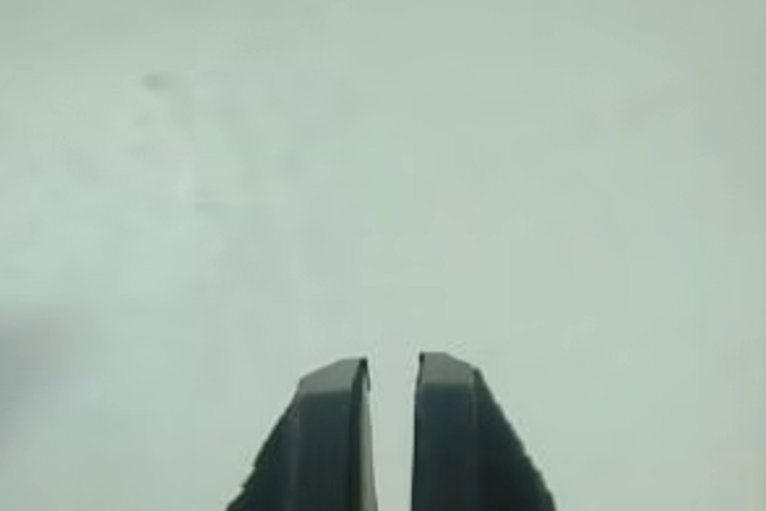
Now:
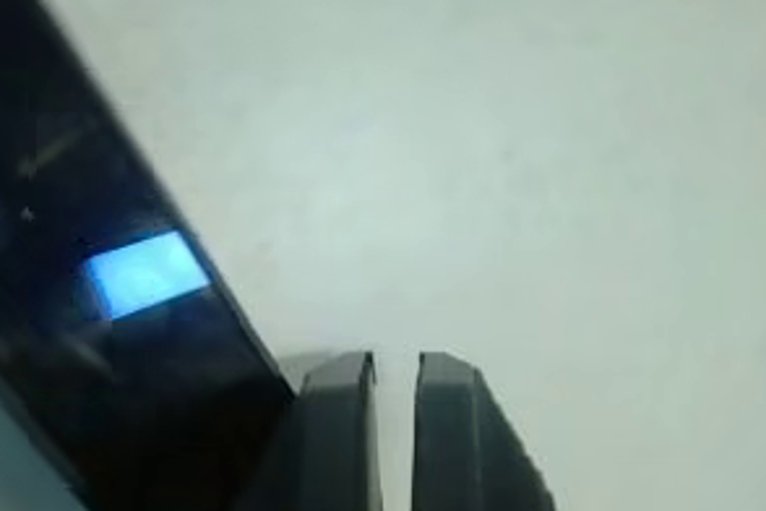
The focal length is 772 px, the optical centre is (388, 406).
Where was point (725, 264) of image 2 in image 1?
[140, 491]
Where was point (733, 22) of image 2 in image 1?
[110, 268]
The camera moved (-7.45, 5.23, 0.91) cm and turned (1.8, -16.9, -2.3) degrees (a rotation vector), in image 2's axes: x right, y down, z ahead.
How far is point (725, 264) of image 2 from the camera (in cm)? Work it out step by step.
Match in image 1: (140, 491)
Lens distortion: small
With the camera's turn undone = (140, 491) rotated by (-1.8, 16.9, 2.3) degrees = (372, 506)
Parallax in x = 372 - 725 = -353 px
Pixels from centre = 372 - 388 = -16 px
Depth = (focal length × move right - pixels from centre × move ahead) / parallax = (772 × (-7.45) - (-16) × 0.91) / (-353) = (-5751.4 - (-14.56)) / (-353) = -5736.84 / (-353) = 16.3 cm
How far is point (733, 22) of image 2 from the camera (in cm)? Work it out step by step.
Match in image 1: (110, 268)
Lens distortion: small
With the camera's turn undone = (110, 268) rotated by (-1.8, 16.9, 2.3) degrees = (354, 294)
Parallax in x = 354 - 733 = -379 px
Pixels from centre = 354 - 388 = -34 px
Depth = (focal length × move right - pixels from centre × move ahead) / parallax = (772 × (-7.45) - (-34) × 0.91) / (-379) = (-5751.4 - (-30.94)) / (-379) = -5720.46 / (-379) = 15.1 cm
